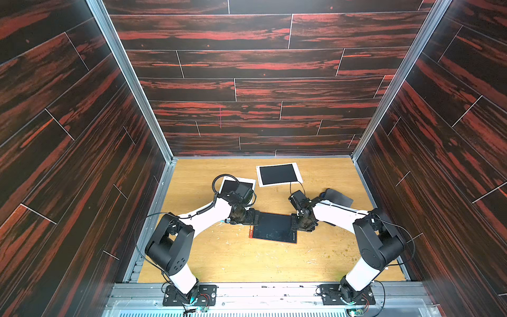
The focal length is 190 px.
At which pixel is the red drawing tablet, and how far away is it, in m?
(275, 228), 0.909 m
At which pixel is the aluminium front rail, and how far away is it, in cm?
(234, 300), 74.7 cm
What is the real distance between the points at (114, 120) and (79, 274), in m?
0.562
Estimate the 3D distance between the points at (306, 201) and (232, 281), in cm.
44.0
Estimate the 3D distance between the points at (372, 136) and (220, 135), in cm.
86.1
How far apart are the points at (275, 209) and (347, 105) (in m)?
0.636
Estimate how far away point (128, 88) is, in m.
0.875
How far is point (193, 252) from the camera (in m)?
0.862
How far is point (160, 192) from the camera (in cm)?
110.2
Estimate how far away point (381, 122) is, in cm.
101.6
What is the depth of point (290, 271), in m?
0.814
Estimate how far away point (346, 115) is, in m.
1.021
